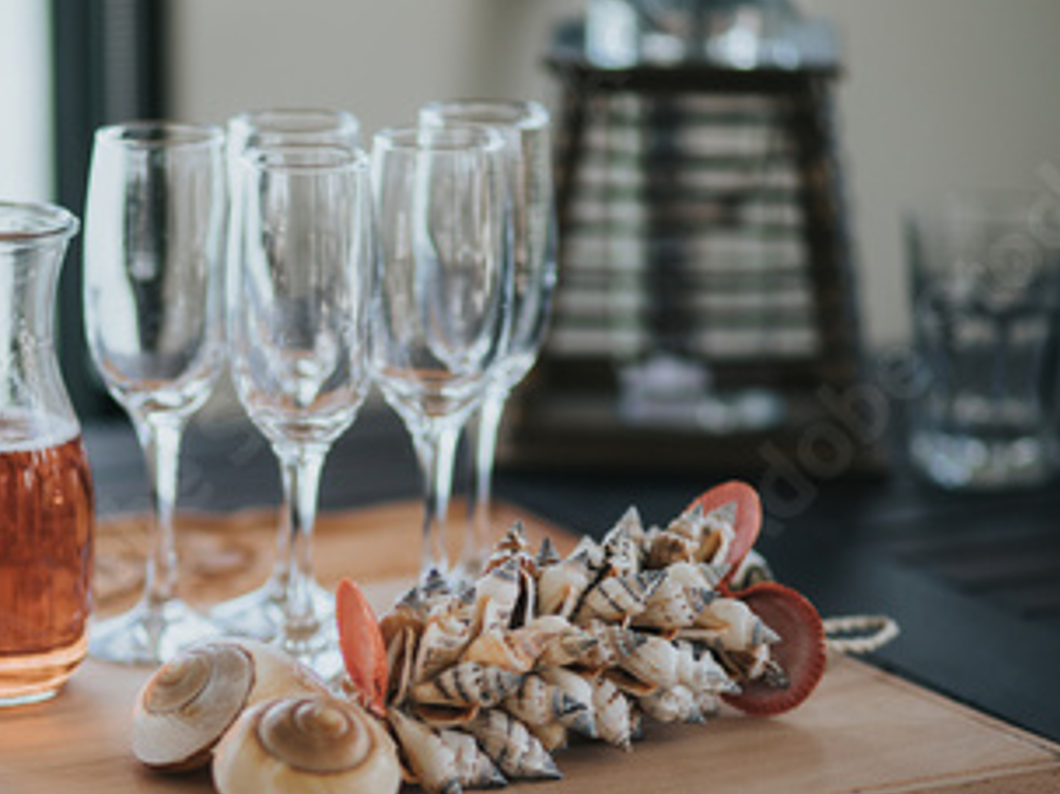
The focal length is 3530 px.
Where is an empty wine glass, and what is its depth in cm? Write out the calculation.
Position in the image: (155, 334)
Edges: (155, 124), (155, 662)
Size in the image = 662 − 124 = 538 px
Real size ≈ 20.1 cm
Depth = focal length × real size / size in the image = 3530 × 20.1 / 538 = 131.9 cm
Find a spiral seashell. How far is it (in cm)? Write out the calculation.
Position in the image: (208, 697)
Edges: (134, 743), (288, 655)
Size in the image = √((288 − 134)² + (743 − 655)²) = 177 px
Real size ≈ 6.1 cm
Depth = focal length × real size / size in the image = 3530 × 6.1 / 177 = 121.7 cm
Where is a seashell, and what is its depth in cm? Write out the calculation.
Position in the image: (306, 771)
Edges: (211, 767), (397, 771)
Size in the image = √((397 − 211)² + (771 − 767)²) = 186 px
Real size ≈ 6.1 cm
Depth = focal length × real size / size in the image = 3530 × 6.1 / 186 = 115.8 cm
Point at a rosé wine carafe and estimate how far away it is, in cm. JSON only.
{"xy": [1, 459], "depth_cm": 127.2}
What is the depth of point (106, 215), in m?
1.32
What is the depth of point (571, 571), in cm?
124.1
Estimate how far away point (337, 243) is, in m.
1.27
